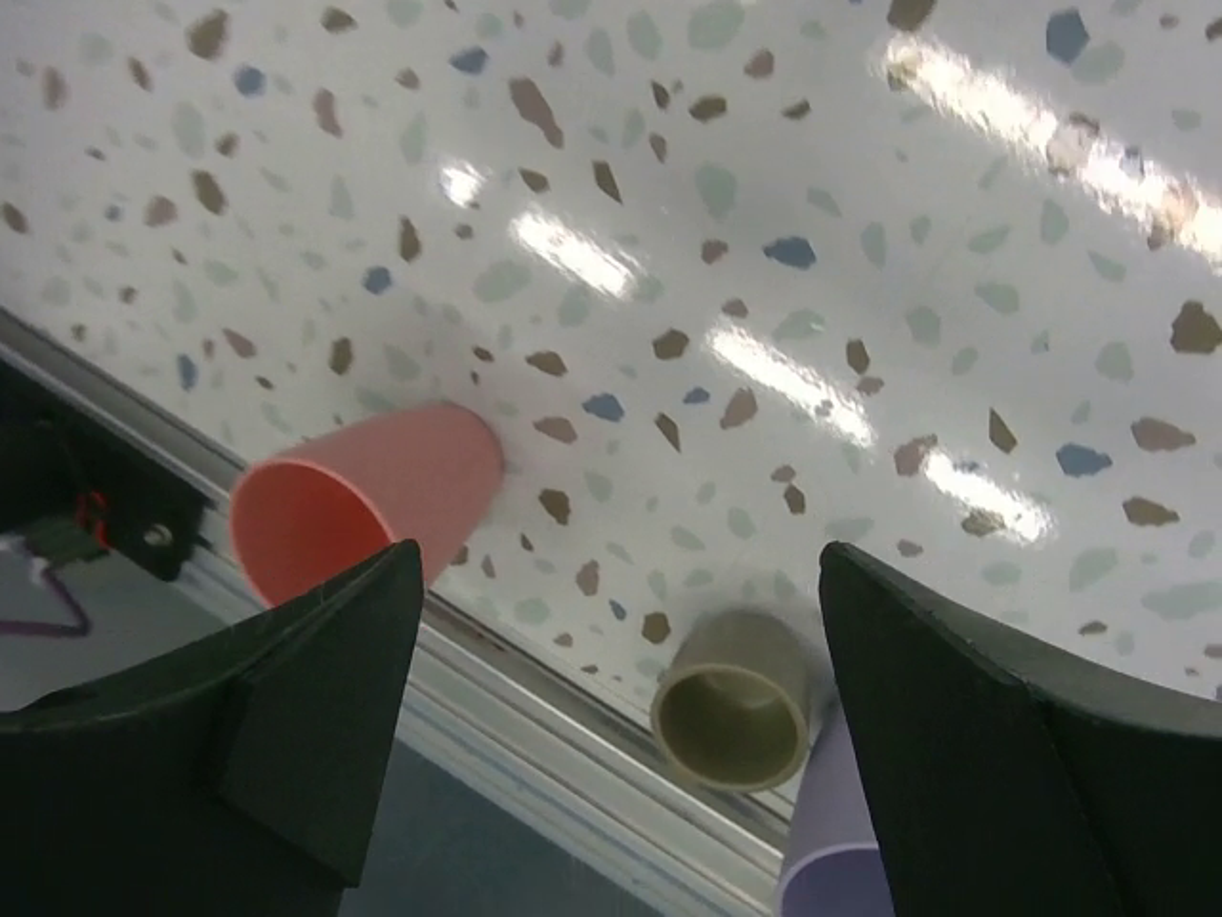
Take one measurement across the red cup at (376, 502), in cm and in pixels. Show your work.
Actual span ~ 11.5 cm
Endpoints: (232, 527), (501, 482)
Apparent span = sqrt((501 - 232)**2 + (527 - 482)**2) = 273 px
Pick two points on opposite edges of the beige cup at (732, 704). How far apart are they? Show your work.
Actual span ~ 7.5 cm
Endpoints: (724, 787), (742, 612)
Apparent span = sqrt((742 - 724)**2 + (787 - 612)**2) = 176 px
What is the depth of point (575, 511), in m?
0.359
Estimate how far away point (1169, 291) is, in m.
0.255
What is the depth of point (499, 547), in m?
0.381
